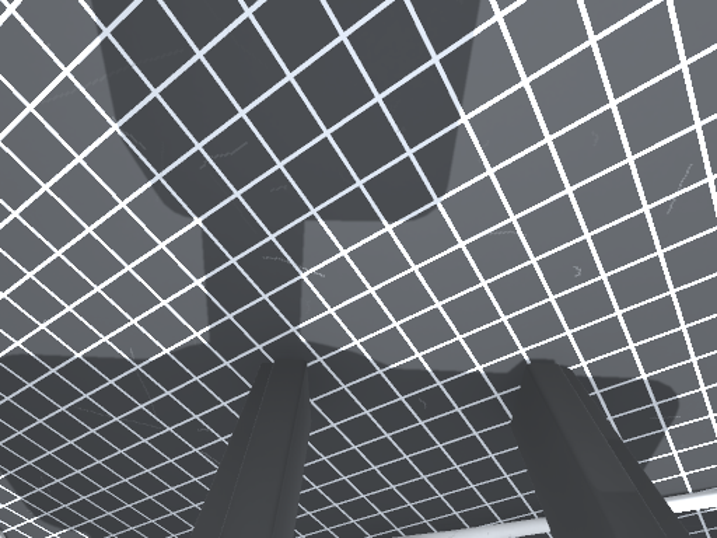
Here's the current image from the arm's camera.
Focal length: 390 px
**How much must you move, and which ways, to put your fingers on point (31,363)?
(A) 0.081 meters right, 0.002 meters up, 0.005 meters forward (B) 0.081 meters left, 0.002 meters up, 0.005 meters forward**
B

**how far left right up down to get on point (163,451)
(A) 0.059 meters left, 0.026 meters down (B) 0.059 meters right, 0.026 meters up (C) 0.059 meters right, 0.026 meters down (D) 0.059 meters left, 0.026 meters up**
A

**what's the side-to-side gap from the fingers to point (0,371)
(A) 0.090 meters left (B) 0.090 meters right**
A

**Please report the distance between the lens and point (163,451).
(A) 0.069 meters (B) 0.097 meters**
B

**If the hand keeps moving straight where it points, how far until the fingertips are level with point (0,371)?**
0.006 meters

